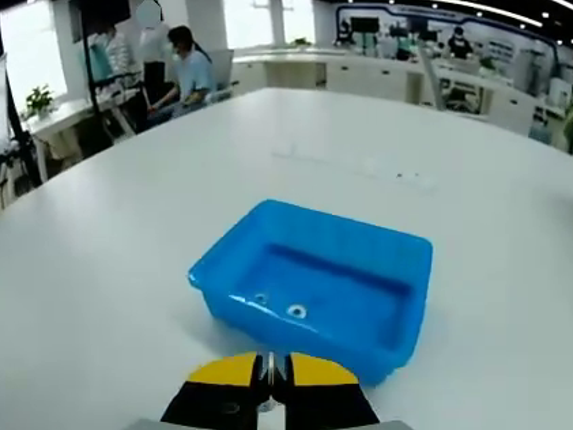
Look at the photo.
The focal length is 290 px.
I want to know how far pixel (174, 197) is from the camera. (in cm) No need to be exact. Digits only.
40
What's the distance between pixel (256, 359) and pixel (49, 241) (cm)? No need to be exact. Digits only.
41
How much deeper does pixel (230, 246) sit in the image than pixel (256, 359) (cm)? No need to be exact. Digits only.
15
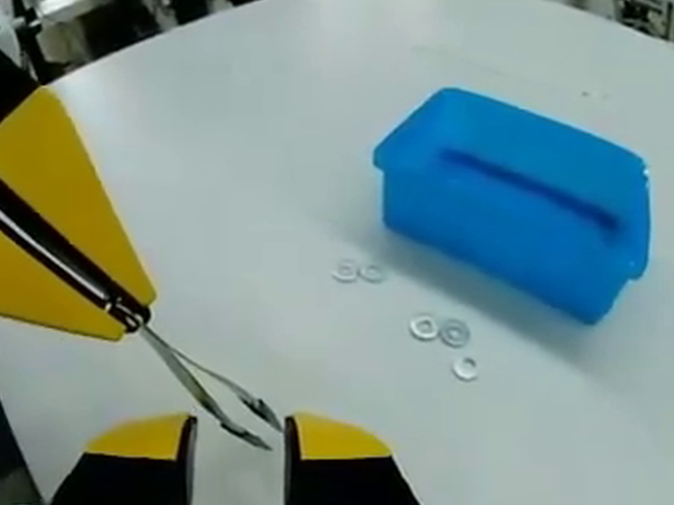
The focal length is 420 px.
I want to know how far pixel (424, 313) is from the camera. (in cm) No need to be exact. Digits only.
22
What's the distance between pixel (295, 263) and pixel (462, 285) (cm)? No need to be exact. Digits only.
10
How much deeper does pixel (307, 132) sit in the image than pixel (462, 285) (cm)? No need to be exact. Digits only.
12
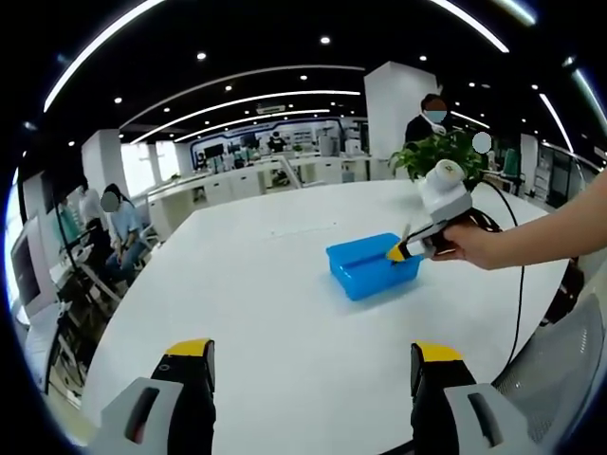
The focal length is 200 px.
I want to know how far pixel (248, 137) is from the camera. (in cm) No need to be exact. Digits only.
471
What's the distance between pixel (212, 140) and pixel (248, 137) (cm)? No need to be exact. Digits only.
119
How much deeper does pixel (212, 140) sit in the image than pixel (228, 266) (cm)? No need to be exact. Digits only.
426
